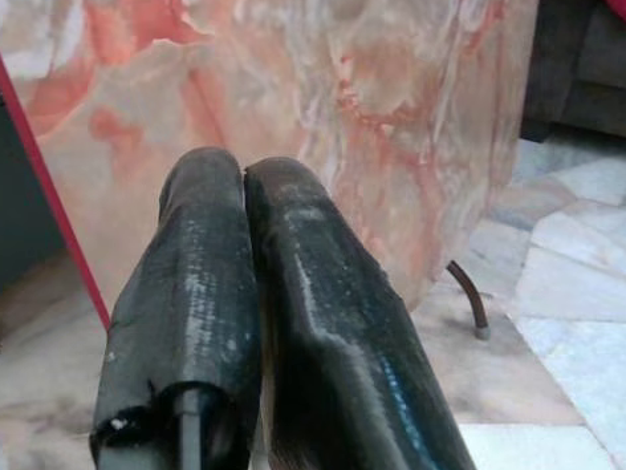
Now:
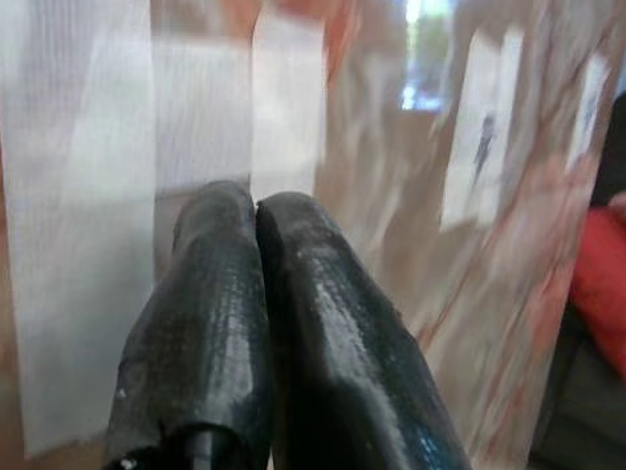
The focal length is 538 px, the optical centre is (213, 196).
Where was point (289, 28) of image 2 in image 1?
out of view
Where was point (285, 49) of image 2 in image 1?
out of view
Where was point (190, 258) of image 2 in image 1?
on the gripper
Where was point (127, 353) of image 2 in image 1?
on the gripper
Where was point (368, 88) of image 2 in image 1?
out of view
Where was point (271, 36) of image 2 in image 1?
out of view
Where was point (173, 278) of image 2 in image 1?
on the gripper
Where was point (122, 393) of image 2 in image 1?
on the gripper
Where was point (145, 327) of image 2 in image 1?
on the gripper
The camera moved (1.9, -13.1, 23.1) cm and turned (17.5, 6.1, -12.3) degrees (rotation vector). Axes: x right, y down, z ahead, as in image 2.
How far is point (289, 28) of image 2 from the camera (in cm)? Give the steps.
In image 1: out of view, so can't triangulate
Depth ≈ 14.6 cm
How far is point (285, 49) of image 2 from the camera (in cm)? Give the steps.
In image 1: out of view, so can't triangulate
Depth ≈ 14.6 cm
